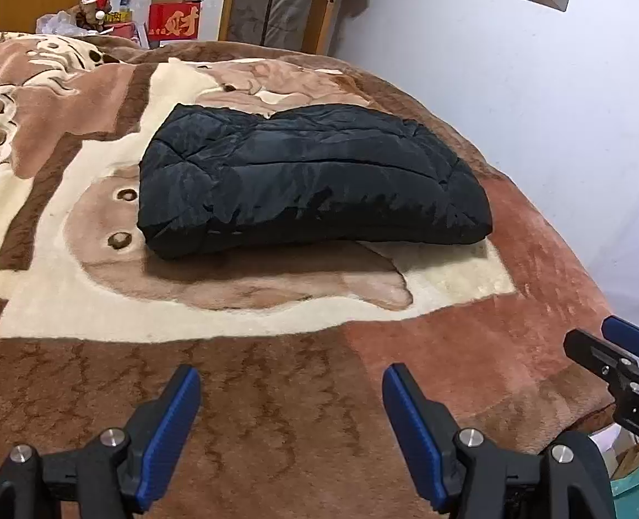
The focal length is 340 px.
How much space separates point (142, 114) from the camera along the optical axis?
60.9 cm

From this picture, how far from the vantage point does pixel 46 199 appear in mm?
386

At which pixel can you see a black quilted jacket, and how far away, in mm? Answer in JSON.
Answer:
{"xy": [310, 177], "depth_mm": 374}

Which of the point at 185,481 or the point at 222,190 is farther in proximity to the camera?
the point at 222,190

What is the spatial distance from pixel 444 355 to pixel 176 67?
0.849m

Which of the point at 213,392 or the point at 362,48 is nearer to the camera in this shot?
the point at 213,392

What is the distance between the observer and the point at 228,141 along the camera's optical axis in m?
0.401

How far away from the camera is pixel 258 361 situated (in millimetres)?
305

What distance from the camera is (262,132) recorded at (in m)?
0.413

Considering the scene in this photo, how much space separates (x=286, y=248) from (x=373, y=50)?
2358 mm

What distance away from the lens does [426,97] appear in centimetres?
176.4

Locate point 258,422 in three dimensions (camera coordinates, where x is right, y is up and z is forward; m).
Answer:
(-0.049, -0.136, 0.256)

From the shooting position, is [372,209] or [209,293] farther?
[372,209]

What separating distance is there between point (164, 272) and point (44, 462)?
1.077ft

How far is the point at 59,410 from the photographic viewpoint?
20.5 cm

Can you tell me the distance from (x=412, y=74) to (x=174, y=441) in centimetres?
222.7

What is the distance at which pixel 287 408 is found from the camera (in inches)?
10.72

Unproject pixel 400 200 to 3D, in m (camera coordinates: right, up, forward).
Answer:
(0.100, 0.073, 0.408)
